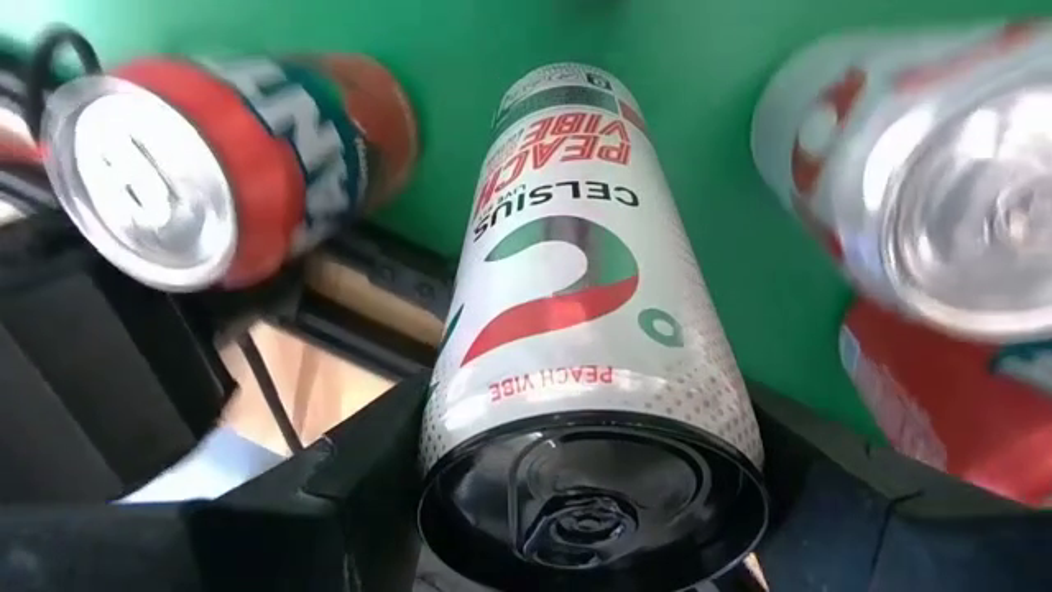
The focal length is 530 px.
1. In a coordinate system for this image where y increases upward, would the silver-and-red can at (217,158) get a lower y value than the red can at (955,393)?
No.
2. Would it be a mistake to say the soda can at (594,451) is farther from the camera than the red can at (955,393)?
Yes.
3. If someone looked at this image through the back of the sheet, on which side of the red can at (955,393) would they see the soda can at (594,451), right or left?
Right.
4. Would denying that the soda can at (594,451) is to the right of the silver-and-red can at (217,158) be a mistake?
Yes.
5. Would swinging the camera right bring the red can at (955,393) closer to the middle of the image?
Yes.
